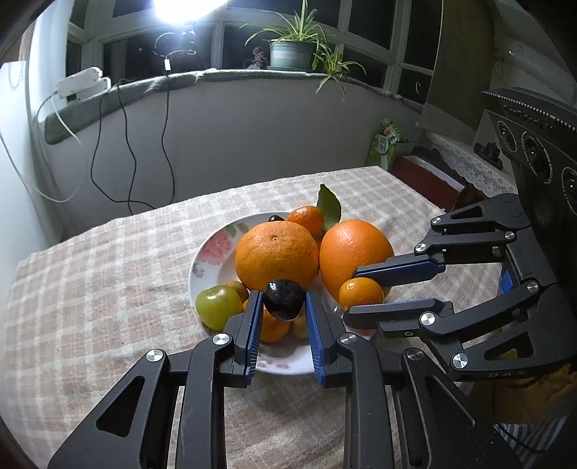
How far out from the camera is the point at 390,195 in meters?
0.39

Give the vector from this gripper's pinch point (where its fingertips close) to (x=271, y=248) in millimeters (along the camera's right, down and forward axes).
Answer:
(-10, -28, 40)

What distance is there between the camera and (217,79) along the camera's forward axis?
1.383ft

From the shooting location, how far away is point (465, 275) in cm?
24.5

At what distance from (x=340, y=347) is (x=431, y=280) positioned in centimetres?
23.2

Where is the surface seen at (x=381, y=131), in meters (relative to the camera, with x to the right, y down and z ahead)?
(0.414, -0.463, 0.806)

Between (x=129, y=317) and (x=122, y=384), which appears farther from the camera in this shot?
(x=129, y=317)

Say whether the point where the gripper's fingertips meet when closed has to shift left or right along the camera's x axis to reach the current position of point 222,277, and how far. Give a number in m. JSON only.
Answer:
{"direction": "left", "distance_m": 0.058}

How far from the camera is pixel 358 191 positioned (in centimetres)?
38.4

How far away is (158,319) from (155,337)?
18mm

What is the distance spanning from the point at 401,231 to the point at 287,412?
0.29 meters

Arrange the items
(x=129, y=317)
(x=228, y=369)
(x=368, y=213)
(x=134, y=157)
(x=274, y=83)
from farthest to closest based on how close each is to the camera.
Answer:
(x=274, y=83) → (x=134, y=157) → (x=368, y=213) → (x=129, y=317) → (x=228, y=369)

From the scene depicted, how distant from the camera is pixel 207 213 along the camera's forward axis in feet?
0.97

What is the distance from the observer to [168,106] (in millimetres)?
393

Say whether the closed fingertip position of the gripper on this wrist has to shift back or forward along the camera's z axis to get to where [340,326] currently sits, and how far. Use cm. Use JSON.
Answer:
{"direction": "back", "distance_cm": 4.1}

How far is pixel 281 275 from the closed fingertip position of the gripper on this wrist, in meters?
0.04

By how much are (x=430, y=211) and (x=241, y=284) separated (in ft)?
1.27

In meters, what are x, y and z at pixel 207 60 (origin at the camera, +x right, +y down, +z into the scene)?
(-0.438, -1.015, 0.893)

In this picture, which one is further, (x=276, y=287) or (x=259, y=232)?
(x=259, y=232)

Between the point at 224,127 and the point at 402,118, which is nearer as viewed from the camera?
the point at 224,127

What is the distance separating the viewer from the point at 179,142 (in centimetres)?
47.5

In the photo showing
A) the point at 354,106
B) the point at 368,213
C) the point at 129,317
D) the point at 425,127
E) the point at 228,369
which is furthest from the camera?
the point at 425,127

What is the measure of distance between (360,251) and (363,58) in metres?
1.95

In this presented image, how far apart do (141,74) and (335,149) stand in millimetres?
1122

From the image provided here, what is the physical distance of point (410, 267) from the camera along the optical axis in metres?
0.12

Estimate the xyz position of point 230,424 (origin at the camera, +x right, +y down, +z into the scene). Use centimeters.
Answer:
(-3.9, 13.5, 11.7)

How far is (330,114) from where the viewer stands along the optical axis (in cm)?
65.4
